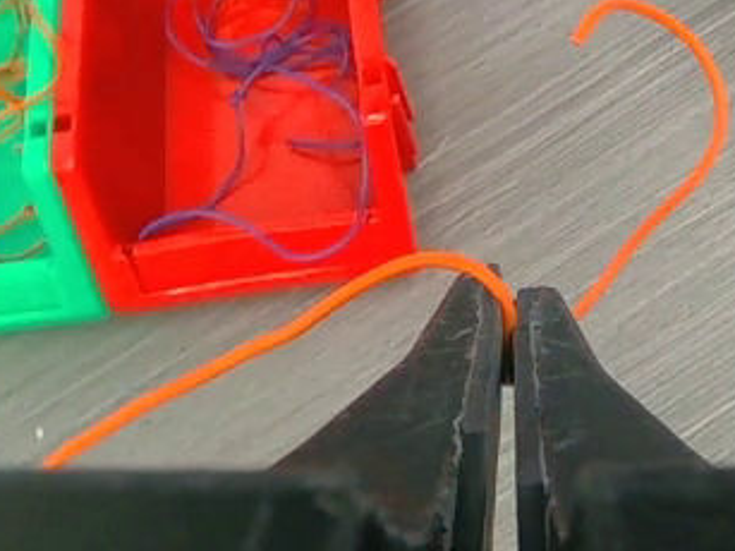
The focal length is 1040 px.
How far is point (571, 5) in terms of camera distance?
44.6 cm

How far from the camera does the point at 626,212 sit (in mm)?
412

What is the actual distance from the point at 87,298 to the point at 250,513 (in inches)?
15.34

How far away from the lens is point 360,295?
42.8cm

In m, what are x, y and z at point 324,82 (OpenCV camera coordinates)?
(-0.017, -0.084, 0.454)

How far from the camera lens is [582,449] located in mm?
86

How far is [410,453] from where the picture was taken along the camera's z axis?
8.7 centimetres

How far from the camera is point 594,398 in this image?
0.098m

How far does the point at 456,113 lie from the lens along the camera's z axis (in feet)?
1.451

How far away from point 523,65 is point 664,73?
0.061 m

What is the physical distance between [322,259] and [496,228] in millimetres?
77

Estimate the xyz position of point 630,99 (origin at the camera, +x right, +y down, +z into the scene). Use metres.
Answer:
(0.112, -0.075, 0.426)

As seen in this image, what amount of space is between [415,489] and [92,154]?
0.336 m

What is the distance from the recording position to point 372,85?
37.3 cm

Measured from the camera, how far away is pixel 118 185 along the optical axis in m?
0.413

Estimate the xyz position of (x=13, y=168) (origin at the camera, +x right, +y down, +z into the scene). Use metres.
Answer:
(-0.151, -0.047, 0.475)

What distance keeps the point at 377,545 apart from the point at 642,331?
37.0 centimetres
